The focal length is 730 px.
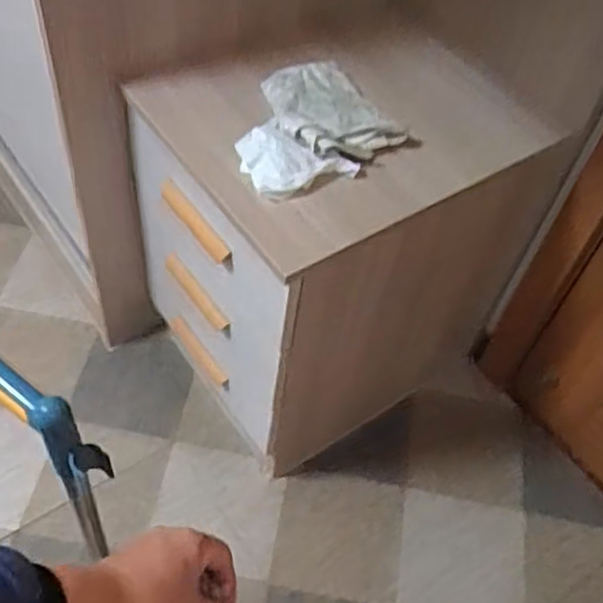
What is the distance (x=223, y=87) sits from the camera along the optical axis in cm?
101.6

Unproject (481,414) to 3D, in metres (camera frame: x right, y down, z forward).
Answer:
(0.337, 0.211, 1.376)

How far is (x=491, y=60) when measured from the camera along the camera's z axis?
3.327 ft

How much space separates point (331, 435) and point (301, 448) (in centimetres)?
6.1

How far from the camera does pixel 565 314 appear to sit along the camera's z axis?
3.939 feet

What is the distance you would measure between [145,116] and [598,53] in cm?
59.3

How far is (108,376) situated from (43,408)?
3.454ft

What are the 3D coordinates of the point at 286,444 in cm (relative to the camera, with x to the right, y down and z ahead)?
(-2.6, 25.1, 127.9)

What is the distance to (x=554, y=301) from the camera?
1205 millimetres

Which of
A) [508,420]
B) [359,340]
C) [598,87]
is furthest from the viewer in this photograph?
[508,420]

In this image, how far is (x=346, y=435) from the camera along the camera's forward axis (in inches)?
53.92

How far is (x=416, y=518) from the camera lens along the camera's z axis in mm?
1284

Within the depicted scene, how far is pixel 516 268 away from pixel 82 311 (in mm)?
848

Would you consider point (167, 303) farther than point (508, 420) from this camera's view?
No

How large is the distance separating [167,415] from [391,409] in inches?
16.98

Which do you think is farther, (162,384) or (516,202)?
(162,384)

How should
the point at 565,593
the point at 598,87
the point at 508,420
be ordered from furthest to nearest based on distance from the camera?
the point at 508,420 → the point at 565,593 → the point at 598,87

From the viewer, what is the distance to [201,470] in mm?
1302

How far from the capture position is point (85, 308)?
147.9 centimetres

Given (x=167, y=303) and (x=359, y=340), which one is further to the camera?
(x=167, y=303)

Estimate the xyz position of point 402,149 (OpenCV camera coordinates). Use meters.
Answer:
(0.132, -0.197, 0.956)

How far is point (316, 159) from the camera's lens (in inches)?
34.87

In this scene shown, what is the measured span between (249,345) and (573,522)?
2.163ft
